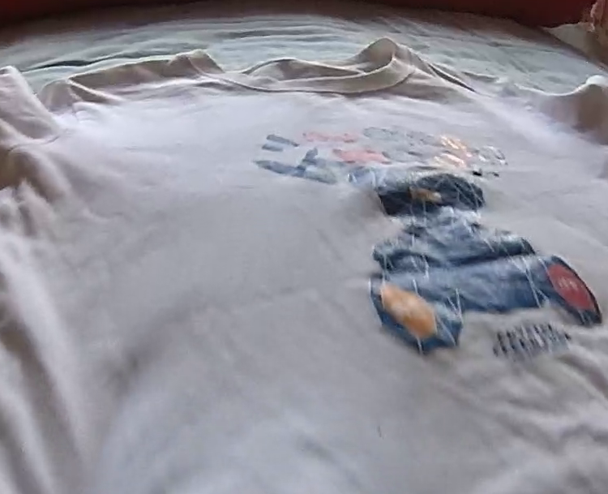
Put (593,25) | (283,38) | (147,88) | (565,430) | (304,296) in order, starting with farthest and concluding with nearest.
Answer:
(593,25), (283,38), (147,88), (304,296), (565,430)

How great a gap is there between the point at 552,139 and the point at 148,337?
31.8cm

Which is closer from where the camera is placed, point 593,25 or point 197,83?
point 197,83

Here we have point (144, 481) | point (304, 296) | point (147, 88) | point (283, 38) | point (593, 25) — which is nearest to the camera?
point (144, 481)

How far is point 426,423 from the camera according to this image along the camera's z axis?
0.575 ft

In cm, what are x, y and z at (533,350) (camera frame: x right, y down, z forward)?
(8.4, 3.5, 20.8)

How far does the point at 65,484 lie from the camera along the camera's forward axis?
142 mm

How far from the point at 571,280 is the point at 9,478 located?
0.762 feet

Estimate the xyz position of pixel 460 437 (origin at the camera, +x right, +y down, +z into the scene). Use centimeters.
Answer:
(4.8, 5.6, 17.2)

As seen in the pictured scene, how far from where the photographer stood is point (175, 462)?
154 mm

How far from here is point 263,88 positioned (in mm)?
393

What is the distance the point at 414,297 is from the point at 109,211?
0.13 metres

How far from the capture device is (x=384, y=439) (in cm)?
16.9

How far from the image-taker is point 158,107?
0.36 m

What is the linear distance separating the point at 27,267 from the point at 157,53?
0.32 metres

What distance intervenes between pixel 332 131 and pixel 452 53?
31.3cm

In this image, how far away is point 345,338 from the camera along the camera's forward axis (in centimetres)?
20.3

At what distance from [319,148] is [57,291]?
0.16 meters

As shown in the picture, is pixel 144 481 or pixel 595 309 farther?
pixel 595 309

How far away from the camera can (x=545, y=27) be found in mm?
910

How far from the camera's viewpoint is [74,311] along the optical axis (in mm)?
201

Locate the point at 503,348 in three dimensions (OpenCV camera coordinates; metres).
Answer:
(0.072, 0.034, 0.207)

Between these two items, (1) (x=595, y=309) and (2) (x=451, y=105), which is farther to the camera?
(2) (x=451, y=105)
